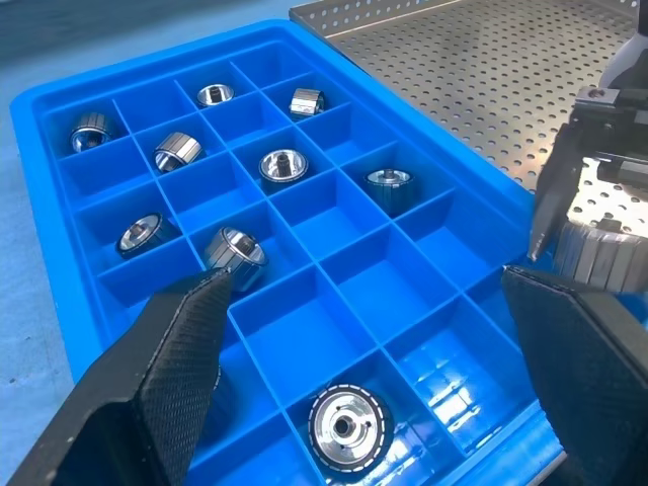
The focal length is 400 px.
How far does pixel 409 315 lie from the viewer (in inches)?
8.84

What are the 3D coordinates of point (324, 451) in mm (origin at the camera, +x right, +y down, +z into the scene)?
(0, 89, 169)

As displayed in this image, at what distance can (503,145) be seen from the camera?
33.0cm

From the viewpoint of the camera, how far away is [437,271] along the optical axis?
0.210m

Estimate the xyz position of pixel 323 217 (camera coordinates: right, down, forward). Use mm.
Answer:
(0, -19, 273)

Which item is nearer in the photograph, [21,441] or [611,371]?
[611,371]

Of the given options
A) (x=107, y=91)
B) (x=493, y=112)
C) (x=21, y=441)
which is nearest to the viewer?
(x=21, y=441)

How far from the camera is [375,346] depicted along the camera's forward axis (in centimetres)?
18.8

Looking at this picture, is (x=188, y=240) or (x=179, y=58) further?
(x=179, y=58)

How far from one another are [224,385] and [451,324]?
0.120m

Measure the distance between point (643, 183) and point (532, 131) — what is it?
20.1 centimetres

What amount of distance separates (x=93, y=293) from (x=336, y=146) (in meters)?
0.202

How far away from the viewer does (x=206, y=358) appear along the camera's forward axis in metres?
0.084

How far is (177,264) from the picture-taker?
235 millimetres

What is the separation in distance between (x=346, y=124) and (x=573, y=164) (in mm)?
175

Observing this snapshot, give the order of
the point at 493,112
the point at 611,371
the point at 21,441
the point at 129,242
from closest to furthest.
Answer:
the point at 611,371 < the point at 21,441 < the point at 129,242 < the point at 493,112

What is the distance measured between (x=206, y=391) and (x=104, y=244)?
21.5 centimetres

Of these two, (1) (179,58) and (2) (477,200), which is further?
(1) (179,58)

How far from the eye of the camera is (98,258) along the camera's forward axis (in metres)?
0.235

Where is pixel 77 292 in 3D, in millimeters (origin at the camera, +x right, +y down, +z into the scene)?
(-115, 22, 186)

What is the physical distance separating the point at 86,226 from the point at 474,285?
0.231 meters

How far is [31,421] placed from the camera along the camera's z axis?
7.96 inches

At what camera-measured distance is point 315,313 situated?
0.745 feet
